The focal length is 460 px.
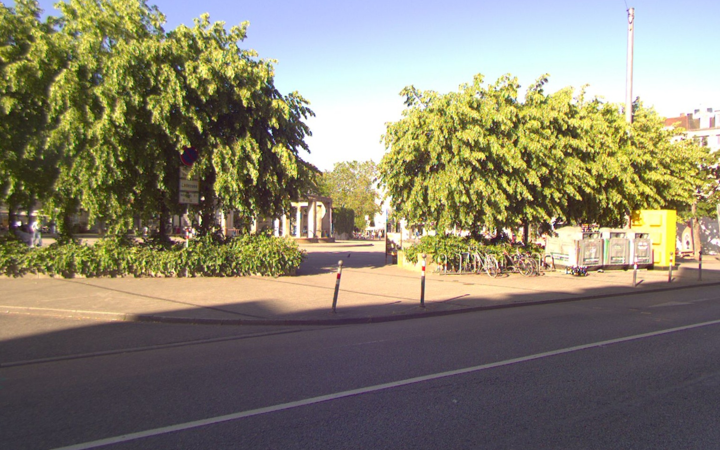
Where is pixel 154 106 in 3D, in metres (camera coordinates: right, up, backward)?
(-5.21, 2.89, -11.77)

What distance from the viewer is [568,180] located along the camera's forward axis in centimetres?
1797

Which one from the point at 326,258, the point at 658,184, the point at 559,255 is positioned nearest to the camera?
the point at 559,255

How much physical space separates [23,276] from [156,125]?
507 centimetres

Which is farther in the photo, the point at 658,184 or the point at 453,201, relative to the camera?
the point at 658,184

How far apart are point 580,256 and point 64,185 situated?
1670 centimetres

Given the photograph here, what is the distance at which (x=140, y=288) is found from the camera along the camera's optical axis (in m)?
10.8

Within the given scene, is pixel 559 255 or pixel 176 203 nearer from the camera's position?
pixel 176 203

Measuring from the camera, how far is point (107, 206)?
1205 cm

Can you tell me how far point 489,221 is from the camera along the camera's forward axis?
16042 millimetres

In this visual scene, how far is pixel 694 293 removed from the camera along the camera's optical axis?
39.0ft

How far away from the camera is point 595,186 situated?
18940 mm

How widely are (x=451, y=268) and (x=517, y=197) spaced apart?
12.7 ft

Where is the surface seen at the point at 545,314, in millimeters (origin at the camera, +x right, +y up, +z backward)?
(3494, -1610, -8737)

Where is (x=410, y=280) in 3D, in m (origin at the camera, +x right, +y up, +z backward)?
(1.43, -1.51, -13.16)

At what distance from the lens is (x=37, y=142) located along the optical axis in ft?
39.5

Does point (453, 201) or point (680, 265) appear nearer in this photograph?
point (453, 201)

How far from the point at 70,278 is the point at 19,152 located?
329cm

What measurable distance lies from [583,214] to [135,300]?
18.7 meters

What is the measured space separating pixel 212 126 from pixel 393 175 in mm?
6518

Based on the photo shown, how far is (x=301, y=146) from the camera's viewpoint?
1518cm

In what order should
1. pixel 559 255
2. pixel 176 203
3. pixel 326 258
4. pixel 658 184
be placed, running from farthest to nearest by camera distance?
pixel 658 184
pixel 326 258
pixel 559 255
pixel 176 203

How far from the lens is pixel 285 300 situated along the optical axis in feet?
31.4
